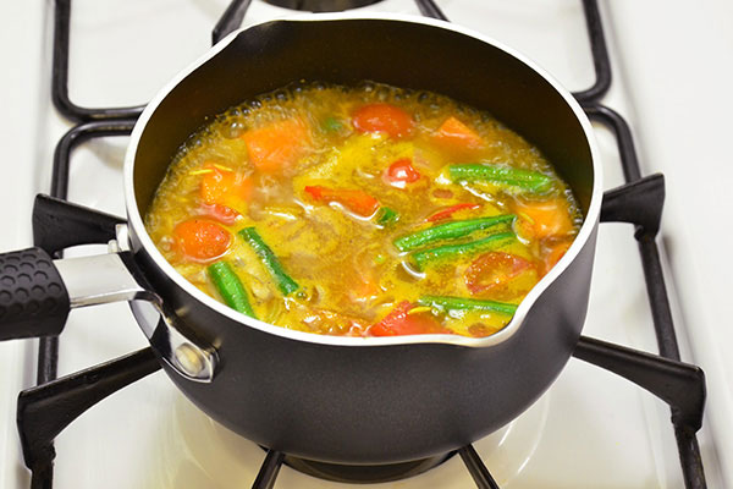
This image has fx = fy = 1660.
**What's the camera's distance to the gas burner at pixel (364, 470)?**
Approximately 66.1 centimeters.

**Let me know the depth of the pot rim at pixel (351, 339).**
About 56.5 centimeters.

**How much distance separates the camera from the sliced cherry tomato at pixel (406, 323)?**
Looks like 63.9 centimeters.

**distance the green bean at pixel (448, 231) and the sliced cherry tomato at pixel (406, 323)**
Roughly 5.7 centimeters.

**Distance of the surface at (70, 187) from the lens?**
Close to 75.9 centimeters.

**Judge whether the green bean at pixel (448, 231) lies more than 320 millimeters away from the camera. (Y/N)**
Y

